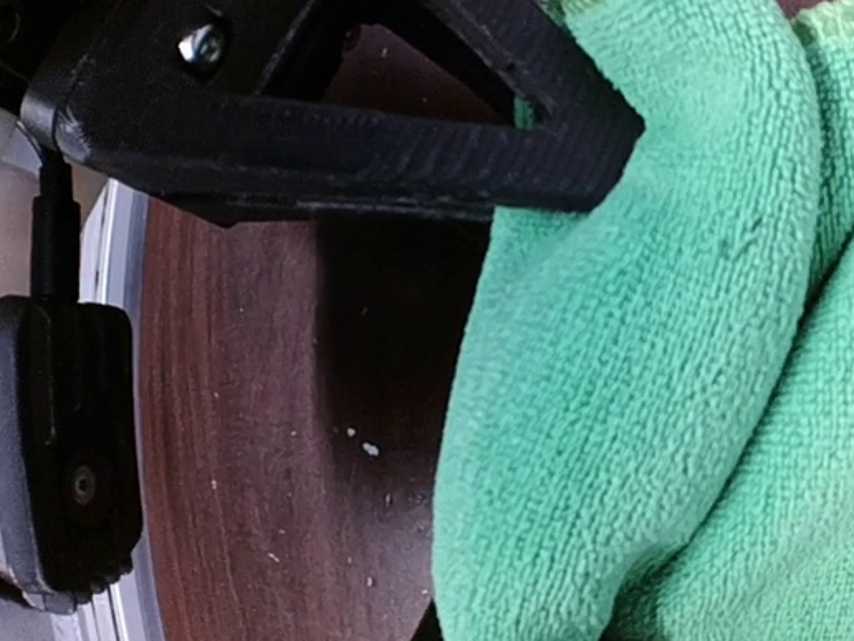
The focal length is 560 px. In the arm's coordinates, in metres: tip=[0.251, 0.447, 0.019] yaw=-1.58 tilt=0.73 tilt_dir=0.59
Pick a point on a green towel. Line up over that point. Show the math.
Green towel: at (732, 441)
Where the gripper would land: (531, 586)
Gap right in the image ≈ 0.040 m
Gap up in the image ≈ 0.031 m
Image right, in the arm's axes = (cos(yaw), sin(yaw)) = (cos(-1.58), sin(-1.58)) = (-0.009, -1.000)
Image up, in the arm's axes = (-sin(yaw), cos(yaw)) = (1.000, -0.009)
Move = gap right × image right + gap up × image up = 0.040 × (-0.009, -1.000) + 0.031 × (1.000, -0.009) = (0.031, -0.040) m
Target = tip + move = (0.251, 0.447) + (0.031, -0.040) = (0.282, 0.407) m
Distance to move = √(0.031² + (-0.040)²) = 0.051 m
Lined up before moving (within 0.02 m)? 0.051 ≥ 0.02, so no
